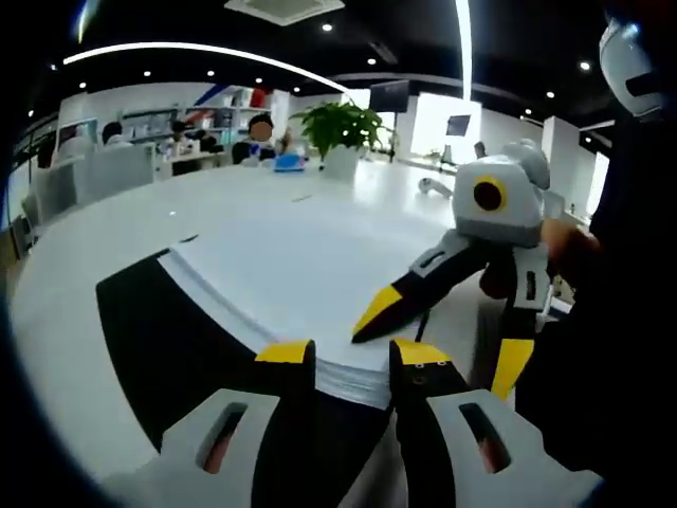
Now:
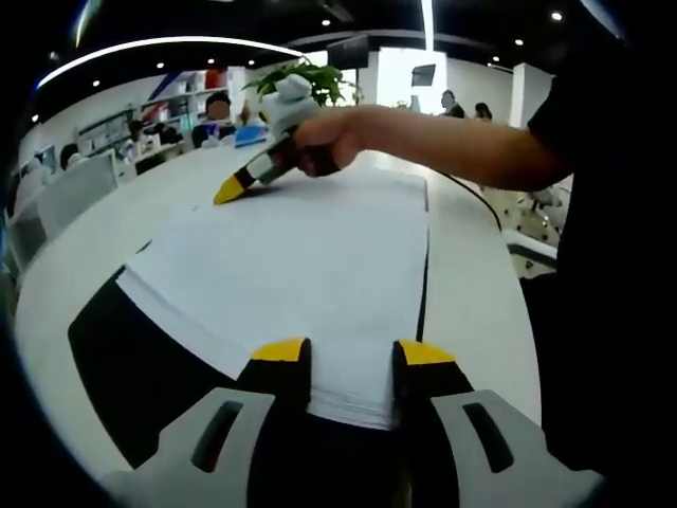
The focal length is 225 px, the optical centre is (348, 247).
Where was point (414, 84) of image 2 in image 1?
[448, 133]
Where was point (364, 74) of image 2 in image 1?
[402, 119]
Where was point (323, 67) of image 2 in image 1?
[365, 110]
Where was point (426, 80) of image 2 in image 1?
[460, 131]
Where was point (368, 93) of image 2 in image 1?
[404, 139]
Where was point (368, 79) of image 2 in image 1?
[405, 125]
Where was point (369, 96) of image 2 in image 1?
[404, 142]
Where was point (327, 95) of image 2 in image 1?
[365, 137]
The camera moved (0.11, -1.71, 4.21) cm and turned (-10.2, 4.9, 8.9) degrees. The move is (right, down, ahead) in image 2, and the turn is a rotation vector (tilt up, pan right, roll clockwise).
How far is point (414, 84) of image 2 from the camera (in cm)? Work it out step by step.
Same point in image 1: (448, 133)
Lens distortion: too large to triangulate
Depth: about 231.4 cm
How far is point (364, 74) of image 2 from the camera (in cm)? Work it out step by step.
Same point in image 1: (402, 119)
Lens distortion: too large to triangulate
Depth: about 398.2 cm
